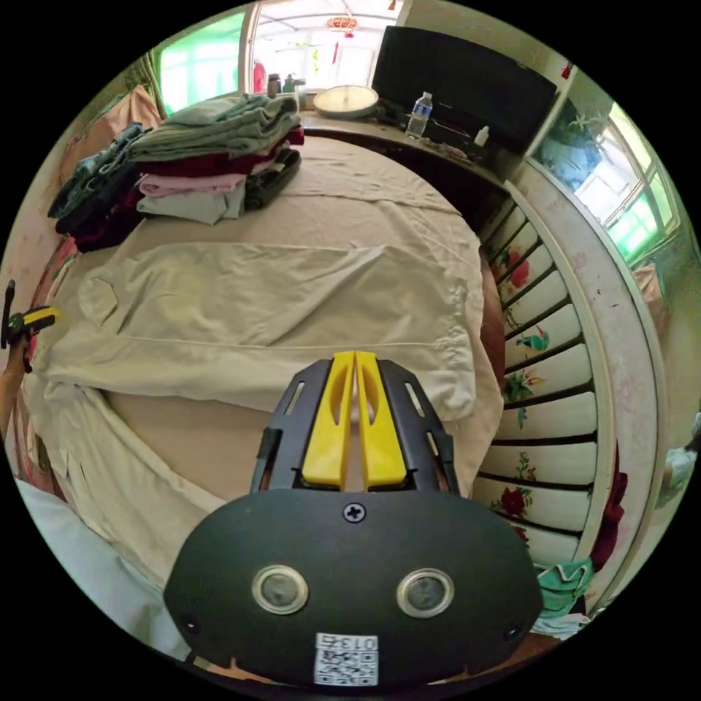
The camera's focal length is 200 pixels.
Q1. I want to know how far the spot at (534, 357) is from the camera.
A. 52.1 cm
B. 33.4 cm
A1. A

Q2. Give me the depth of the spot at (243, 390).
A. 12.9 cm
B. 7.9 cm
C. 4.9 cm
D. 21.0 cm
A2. D

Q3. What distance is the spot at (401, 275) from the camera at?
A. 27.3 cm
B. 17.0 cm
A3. A

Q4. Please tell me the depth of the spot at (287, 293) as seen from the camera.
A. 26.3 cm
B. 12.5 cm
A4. A

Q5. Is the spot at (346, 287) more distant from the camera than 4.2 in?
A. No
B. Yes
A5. B

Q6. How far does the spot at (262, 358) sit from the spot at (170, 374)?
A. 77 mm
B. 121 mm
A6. B

